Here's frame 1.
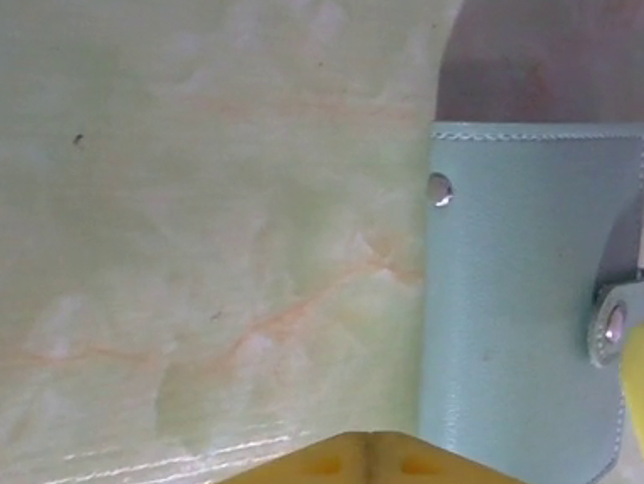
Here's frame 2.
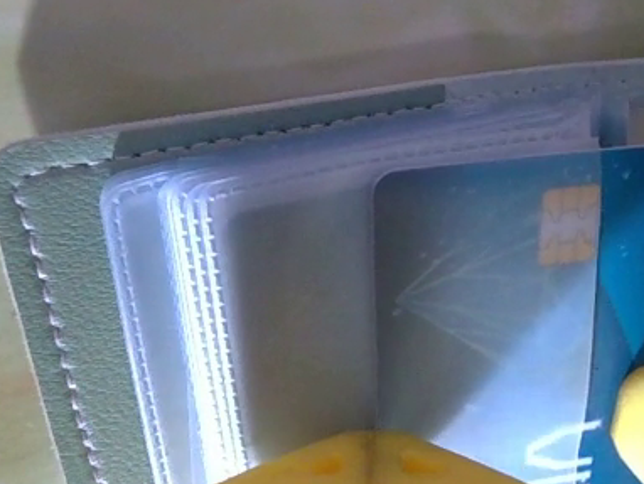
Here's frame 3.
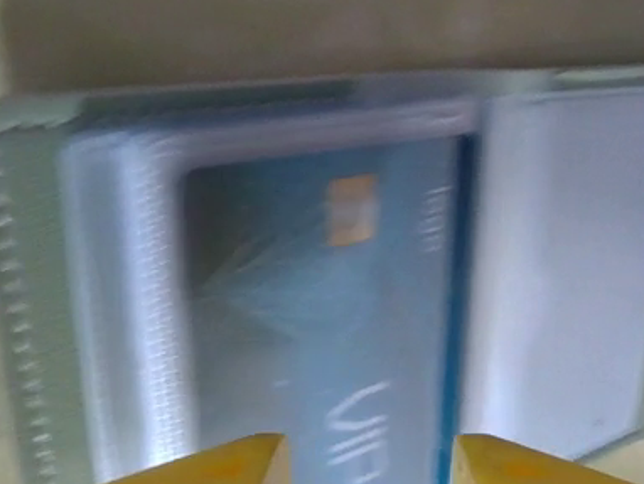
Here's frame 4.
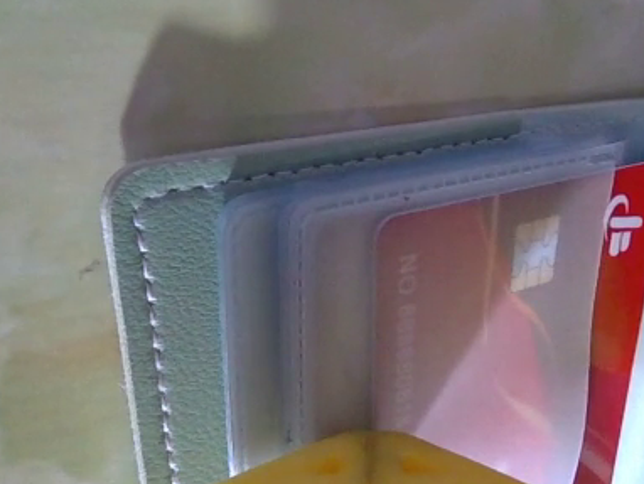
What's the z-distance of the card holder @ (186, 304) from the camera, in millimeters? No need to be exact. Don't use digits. eighty millimetres
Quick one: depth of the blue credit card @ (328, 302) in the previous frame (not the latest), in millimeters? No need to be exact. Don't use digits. one hundred eight millimetres
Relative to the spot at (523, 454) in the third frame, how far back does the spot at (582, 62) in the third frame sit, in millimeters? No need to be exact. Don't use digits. fifty-four millimetres
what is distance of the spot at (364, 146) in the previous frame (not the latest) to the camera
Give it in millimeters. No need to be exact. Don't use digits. one hundred two millimetres
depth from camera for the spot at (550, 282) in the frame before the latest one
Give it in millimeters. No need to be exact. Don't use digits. one hundred forty millimetres
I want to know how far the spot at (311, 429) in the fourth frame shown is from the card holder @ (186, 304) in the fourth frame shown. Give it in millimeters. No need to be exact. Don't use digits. twenty-five millimetres
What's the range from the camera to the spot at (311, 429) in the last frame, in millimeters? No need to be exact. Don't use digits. ninety millimetres
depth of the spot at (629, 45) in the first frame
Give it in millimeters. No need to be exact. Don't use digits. one hundred ninety-four millimetres
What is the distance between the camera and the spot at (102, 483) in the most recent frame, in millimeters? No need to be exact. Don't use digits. eighty-eight millimetres
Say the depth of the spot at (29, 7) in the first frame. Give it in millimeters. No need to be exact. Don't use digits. one hundred nine millimetres
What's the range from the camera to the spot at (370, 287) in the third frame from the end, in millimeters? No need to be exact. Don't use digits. eighty-five millimetres
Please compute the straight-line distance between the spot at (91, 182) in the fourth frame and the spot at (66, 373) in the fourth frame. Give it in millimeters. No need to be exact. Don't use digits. twenty-four millimetres
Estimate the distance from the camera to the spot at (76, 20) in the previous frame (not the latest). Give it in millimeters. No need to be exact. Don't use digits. eighty-nine millimetres
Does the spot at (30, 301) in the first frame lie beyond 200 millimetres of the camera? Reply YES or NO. NO
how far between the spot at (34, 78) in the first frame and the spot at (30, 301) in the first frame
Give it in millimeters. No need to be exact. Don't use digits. thirty-eight millimetres
